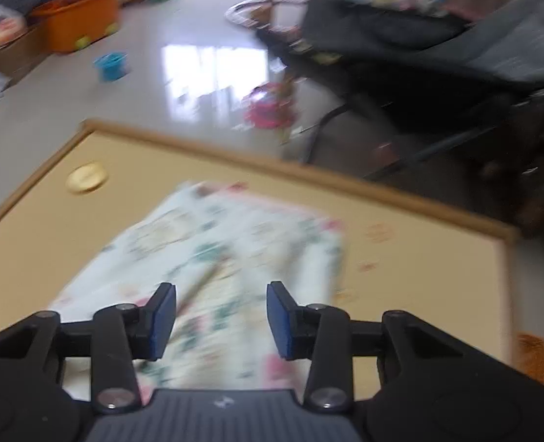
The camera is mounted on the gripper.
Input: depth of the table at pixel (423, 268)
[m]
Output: 0.286
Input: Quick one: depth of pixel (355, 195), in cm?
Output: 33.5
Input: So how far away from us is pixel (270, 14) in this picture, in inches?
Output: 63.5
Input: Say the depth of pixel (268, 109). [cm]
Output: 115.0
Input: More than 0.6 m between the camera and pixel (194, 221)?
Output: nope
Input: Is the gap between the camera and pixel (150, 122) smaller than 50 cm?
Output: nope
